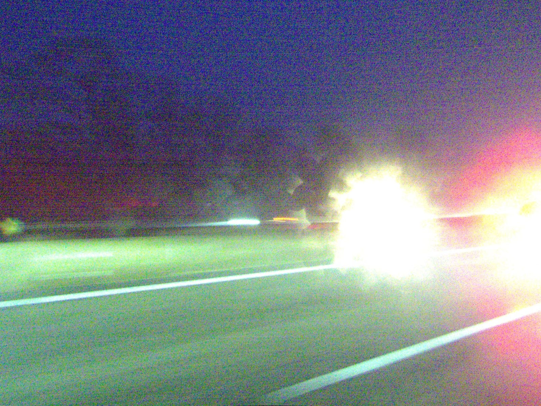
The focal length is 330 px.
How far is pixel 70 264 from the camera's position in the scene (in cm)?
607

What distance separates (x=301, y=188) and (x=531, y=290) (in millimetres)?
66655

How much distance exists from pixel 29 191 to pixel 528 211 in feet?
130

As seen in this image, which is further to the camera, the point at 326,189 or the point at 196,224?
the point at 326,189

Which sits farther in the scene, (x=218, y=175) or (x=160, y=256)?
(x=218, y=175)

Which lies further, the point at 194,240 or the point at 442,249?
the point at 442,249

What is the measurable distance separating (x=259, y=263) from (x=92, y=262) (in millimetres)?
3491

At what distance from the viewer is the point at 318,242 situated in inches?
357

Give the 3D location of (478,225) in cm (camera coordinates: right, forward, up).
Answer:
(597, 951, -61)

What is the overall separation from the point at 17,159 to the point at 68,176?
1077 cm

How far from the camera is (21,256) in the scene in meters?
5.75

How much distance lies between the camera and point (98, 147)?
48888 mm

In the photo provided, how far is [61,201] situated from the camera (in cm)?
3384

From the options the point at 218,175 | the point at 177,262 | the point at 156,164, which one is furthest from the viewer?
the point at 218,175

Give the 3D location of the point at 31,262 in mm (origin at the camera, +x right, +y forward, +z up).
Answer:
(-4146, 5803, -983)

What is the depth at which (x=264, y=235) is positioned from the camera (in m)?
8.23

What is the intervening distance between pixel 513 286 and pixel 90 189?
122 feet

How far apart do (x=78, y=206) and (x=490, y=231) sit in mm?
36366

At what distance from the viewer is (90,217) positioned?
3087 centimetres

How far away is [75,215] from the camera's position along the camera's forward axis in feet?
112

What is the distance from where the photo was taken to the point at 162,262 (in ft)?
22.5

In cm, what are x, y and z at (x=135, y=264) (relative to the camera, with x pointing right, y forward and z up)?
(-267, 660, -117)

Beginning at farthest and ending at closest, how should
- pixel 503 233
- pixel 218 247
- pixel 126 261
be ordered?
pixel 503 233 → pixel 218 247 → pixel 126 261
